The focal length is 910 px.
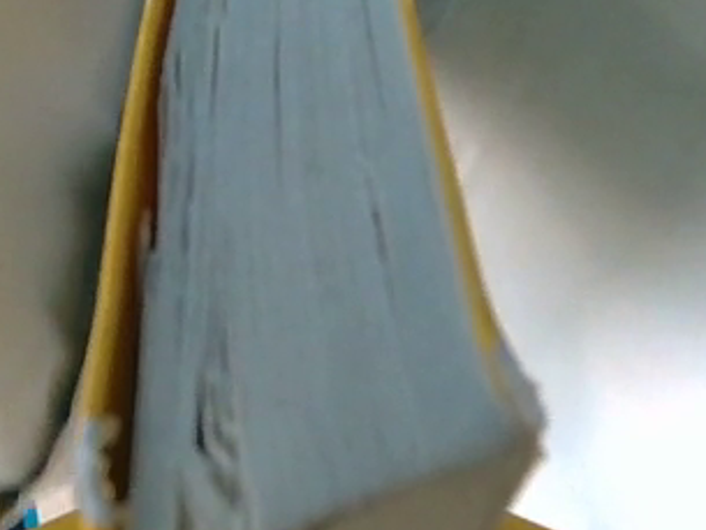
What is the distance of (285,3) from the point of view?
0.207ft

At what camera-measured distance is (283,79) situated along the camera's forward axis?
61mm

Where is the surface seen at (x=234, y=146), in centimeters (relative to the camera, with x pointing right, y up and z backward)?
(-0.8, 0.8, -5.9)

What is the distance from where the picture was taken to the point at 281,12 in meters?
0.063

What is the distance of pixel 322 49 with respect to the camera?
0.202 feet

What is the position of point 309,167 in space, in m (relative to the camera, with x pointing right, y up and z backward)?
(-0.003, 0.006, -0.059)

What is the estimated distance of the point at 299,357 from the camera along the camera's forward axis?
2.13 inches

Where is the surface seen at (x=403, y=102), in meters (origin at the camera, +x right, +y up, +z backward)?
(0.003, 0.011, -0.060)

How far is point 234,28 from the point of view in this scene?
2.46 inches

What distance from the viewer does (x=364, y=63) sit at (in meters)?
0.061

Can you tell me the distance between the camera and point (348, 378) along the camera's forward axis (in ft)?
0.176

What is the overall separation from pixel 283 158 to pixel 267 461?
0.019 meters

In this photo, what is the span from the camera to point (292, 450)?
0.052 metres
